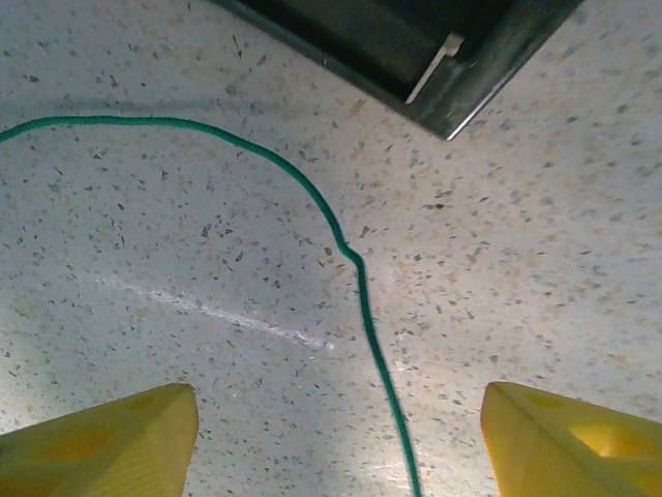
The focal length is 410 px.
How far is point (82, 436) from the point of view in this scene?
72mm

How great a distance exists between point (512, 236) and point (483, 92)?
0.071 meters

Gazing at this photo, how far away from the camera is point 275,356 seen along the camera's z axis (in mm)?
169

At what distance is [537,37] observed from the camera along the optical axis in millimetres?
73

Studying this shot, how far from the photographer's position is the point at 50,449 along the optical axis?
6.7 centimetres

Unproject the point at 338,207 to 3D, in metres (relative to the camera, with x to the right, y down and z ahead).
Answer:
(0.002, -0.016, 0.147)

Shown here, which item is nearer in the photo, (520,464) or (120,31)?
(520,464)

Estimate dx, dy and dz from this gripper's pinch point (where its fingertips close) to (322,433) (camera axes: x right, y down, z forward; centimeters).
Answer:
(-0.6, 4.6, 8.6)

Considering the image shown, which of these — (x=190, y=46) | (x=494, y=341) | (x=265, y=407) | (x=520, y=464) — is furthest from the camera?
(x=265, y=407)

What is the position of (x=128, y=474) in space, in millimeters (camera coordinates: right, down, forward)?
(-34, 37, 66)

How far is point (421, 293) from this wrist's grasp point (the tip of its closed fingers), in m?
0.071

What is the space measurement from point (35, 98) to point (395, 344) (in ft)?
0.537

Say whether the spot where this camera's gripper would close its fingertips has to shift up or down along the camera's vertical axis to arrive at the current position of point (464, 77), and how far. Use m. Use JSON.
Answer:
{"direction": "up", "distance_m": 0.072}

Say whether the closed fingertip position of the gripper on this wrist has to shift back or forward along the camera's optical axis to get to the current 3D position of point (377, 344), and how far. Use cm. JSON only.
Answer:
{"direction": "forward", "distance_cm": 6.9}

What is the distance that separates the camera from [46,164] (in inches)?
6.09

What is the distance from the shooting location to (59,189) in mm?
157

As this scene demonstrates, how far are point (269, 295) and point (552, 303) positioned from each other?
10.7 cm

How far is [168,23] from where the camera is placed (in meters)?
0.134

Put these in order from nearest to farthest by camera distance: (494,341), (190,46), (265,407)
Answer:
(190,46), (494,341), (265,407)

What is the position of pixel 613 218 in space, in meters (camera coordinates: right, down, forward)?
(0.096, -0.012, 0.137)

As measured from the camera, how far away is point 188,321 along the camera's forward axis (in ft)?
0.554

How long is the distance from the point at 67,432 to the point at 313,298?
0.097m

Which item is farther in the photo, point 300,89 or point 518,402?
point 300,89

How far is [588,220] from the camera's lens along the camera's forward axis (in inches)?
5.44

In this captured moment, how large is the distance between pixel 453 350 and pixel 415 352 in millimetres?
15

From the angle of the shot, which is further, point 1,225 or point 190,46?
point 1,225

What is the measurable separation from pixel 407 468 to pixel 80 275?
16.4cm
